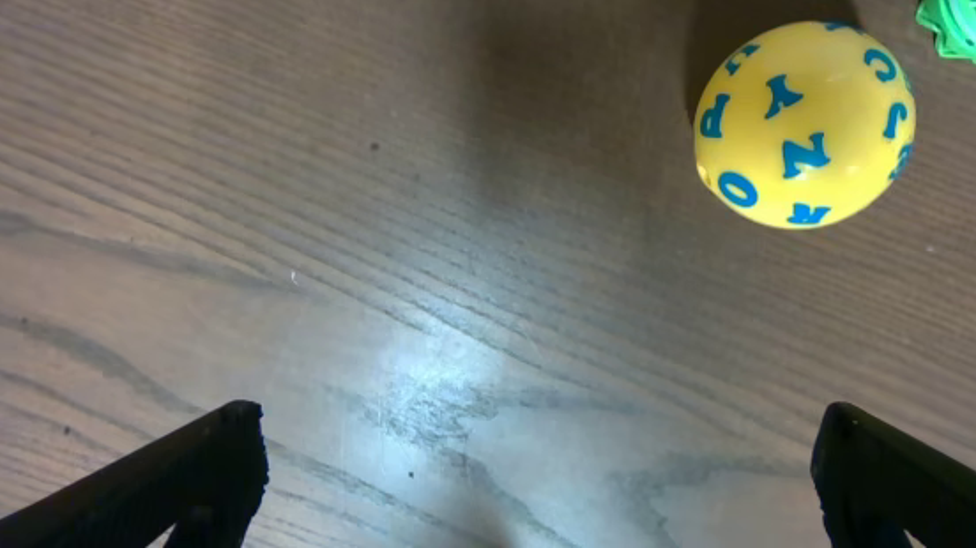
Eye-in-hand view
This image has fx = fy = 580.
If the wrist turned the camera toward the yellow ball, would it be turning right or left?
right
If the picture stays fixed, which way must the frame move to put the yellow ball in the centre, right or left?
right
